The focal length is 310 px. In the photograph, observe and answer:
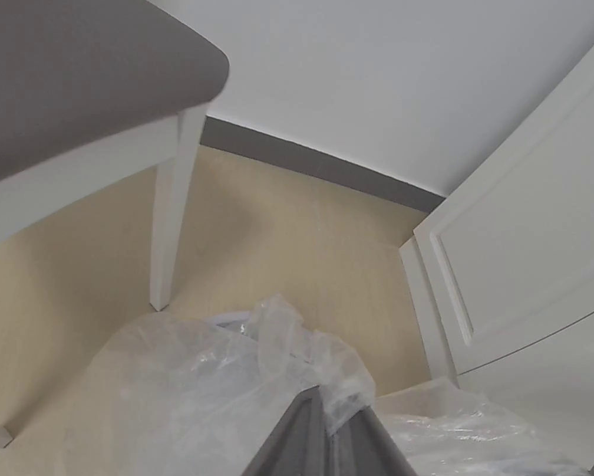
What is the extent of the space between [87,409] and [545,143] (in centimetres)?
90.9

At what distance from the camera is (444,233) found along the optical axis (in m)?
0.690

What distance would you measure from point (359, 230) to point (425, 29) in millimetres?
541

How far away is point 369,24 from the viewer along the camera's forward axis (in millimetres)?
554

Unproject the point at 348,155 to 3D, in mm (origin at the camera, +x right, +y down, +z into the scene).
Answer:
(146, -238, 846)

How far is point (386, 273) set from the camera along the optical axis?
2.595 feet

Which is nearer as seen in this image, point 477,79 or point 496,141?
point 477,79

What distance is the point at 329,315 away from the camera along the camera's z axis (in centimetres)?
64.2

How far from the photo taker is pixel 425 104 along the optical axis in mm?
707

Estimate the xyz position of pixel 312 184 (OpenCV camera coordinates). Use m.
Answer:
(0.044, -0.158, 0.885)

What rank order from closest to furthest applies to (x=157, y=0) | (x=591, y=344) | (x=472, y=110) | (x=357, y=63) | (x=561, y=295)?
(x=591, y=344) < (x=561, y=295) < (x=157, y=0) < (x=357, y=63) < (x=472, y=110)

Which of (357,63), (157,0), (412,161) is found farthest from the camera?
(412,161)

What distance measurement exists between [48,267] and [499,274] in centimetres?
84.1

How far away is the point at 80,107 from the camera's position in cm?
13.2

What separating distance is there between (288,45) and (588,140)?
62.6 cm

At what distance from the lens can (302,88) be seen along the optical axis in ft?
2.232

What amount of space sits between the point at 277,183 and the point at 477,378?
67.3 centimetres

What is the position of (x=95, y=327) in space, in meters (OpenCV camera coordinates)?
(-0.331, 0.145, 0.443)

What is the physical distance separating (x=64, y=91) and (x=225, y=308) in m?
0.480

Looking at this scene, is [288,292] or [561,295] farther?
[288,292]

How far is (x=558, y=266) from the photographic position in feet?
1.331

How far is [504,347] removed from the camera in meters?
0.473

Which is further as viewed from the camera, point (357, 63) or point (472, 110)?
point (472, 110)
